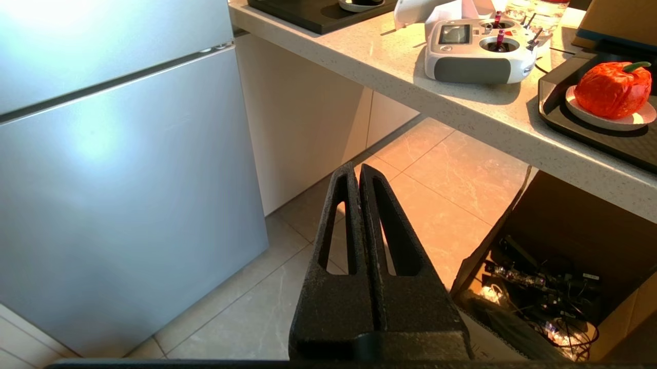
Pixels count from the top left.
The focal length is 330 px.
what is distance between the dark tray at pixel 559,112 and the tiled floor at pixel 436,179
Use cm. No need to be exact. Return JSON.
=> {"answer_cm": 108}
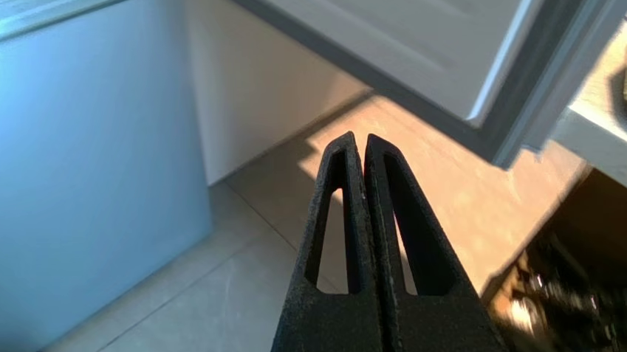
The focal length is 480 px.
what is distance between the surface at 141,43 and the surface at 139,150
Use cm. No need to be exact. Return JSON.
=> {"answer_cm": 21}
